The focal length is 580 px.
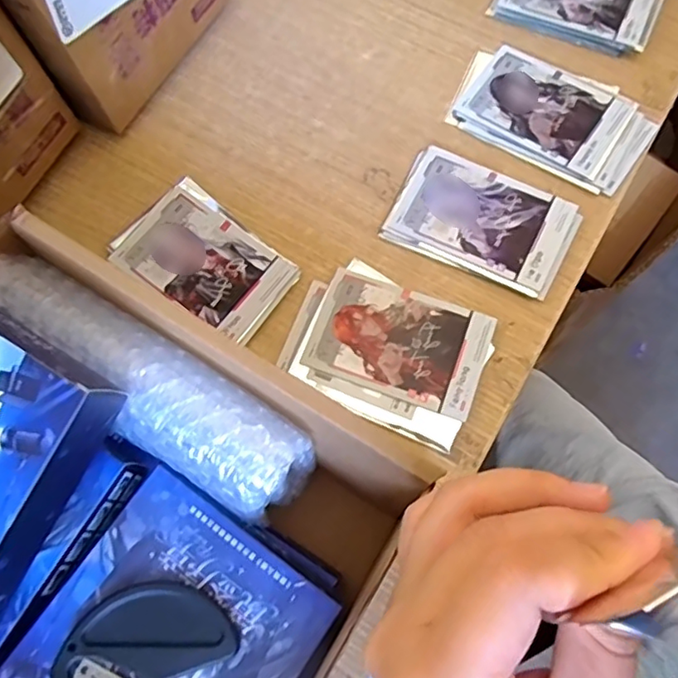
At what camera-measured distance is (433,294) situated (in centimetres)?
34.7

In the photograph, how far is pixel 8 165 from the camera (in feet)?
1.107

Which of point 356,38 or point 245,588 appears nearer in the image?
point 245,588

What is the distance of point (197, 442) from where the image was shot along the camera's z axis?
0.770ft

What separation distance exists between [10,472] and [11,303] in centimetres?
7.9

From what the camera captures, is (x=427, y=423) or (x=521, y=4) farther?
(x=521, y=4)

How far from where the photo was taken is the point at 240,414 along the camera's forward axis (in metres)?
0.238

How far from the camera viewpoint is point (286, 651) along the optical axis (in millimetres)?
230

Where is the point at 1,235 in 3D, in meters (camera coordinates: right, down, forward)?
(-0.155, -0.047, 0.264)

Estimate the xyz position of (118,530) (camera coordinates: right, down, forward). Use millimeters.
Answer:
(-95, 82, 246)

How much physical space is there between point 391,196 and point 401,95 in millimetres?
82

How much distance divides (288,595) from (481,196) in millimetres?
257

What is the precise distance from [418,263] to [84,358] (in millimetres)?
199

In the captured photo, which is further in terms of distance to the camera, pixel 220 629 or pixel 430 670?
pixel 220 629

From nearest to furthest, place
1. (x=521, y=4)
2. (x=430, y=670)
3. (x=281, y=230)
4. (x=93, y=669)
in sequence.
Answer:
(x=430, y=670) < (x=93, y=669) < (x=281, y=230) < (x=521, y=4)

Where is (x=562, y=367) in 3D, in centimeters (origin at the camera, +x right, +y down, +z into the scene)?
(41.6, 5.3, 107.2)

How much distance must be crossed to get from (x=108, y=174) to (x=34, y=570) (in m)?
0.250

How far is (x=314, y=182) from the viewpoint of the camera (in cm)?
37.5

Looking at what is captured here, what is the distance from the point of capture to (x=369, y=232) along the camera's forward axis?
1.185 feet

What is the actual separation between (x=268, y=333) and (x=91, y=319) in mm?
111

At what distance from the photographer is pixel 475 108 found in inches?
15.19

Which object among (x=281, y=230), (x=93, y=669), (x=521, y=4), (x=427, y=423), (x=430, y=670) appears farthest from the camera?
(x=521, y=4)

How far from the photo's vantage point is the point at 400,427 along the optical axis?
1.052ft
